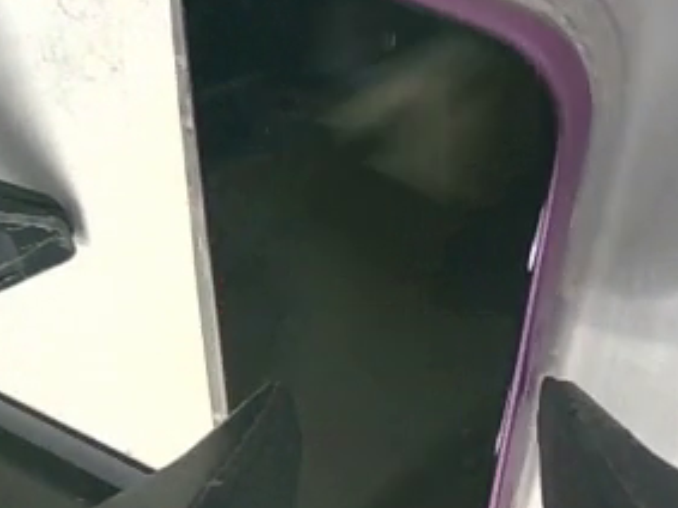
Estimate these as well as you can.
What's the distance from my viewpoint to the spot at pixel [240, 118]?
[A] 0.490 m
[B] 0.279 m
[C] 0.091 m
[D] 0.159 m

[D] 0.159 m

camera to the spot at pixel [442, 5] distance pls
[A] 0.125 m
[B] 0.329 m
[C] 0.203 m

[A] 0.125 m

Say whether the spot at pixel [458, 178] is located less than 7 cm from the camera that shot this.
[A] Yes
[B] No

[B] No

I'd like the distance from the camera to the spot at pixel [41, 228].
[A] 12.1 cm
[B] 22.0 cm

[B] 22.0 cm

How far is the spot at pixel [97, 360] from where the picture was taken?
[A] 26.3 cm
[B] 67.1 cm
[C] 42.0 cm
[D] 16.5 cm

[A] 26.3 cm

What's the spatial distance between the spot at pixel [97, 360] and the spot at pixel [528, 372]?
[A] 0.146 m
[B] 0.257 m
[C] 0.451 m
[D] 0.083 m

[A] 0.146 m

